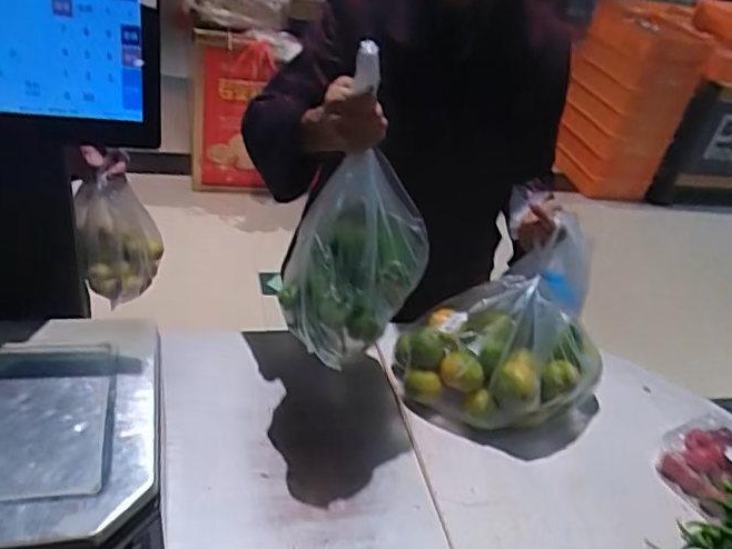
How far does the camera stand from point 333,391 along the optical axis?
954 millimetres

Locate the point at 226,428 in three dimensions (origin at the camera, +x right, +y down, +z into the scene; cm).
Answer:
(-18.8, 20.7, 85.8)

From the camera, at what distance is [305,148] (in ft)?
2.664

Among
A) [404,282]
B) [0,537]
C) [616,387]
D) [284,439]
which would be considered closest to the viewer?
[0,537]

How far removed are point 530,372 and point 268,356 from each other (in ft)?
1.290

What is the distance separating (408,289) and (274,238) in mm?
2039

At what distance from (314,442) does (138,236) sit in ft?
1.364

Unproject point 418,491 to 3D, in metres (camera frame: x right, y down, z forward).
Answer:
(0.067, 0.276, 0.811)

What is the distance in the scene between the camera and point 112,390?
2.226ft

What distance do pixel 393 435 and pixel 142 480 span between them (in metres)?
0.383

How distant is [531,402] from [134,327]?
0.520 m

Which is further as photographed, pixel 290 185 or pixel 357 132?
pixel 290 185

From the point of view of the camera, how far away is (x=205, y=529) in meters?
0.733

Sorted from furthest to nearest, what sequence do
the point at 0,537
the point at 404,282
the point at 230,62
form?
the point at 230,62 → the point at 404,282 → the point at 0,537

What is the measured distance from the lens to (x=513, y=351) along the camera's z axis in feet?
2.964

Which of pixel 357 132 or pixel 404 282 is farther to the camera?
pixel 404 282

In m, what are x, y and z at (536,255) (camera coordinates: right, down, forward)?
(0.242, -0.027, 0.923)

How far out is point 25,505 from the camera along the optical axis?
0.554m

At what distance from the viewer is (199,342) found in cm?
98.7

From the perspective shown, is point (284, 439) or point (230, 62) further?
point (230, 62)

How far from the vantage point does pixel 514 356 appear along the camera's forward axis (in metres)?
0.899

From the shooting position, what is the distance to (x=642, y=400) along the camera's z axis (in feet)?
3.367

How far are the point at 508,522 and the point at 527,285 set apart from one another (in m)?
0.315
